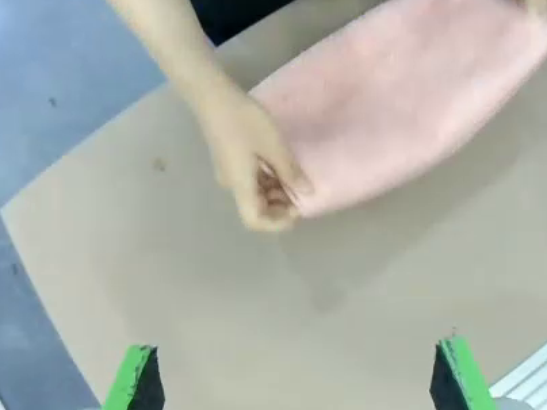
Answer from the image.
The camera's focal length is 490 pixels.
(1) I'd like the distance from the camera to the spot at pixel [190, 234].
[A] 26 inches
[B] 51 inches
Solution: [A]
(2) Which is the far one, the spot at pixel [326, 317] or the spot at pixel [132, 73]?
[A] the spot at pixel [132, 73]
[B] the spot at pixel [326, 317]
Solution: [A]
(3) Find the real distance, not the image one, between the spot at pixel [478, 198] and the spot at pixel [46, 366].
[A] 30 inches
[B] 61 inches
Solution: [B]
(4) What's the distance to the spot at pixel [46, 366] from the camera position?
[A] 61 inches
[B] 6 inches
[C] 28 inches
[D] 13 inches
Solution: [A]
